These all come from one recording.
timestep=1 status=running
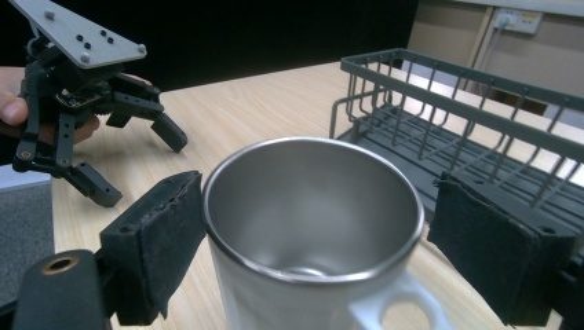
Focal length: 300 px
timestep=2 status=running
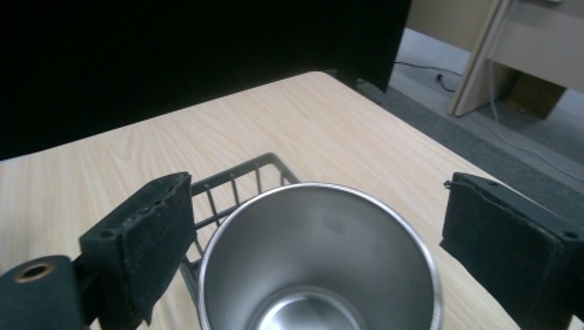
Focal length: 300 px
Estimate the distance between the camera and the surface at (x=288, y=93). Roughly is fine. Depth: 51 cm.
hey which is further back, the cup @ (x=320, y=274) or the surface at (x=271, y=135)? The more distant is the surface at (x=271, y=135).
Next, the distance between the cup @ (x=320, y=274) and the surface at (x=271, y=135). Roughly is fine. Straight line: 28 cm.
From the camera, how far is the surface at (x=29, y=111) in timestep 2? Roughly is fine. I'd estimate 71 cm.
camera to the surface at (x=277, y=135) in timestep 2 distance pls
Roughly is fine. The camera is 42 cm from the surface at (x=277, y=135) in timestep 2.
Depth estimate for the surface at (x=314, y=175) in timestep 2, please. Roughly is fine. Close to 36 cm.
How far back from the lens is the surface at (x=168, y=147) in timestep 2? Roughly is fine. Estimated at 40 cm.
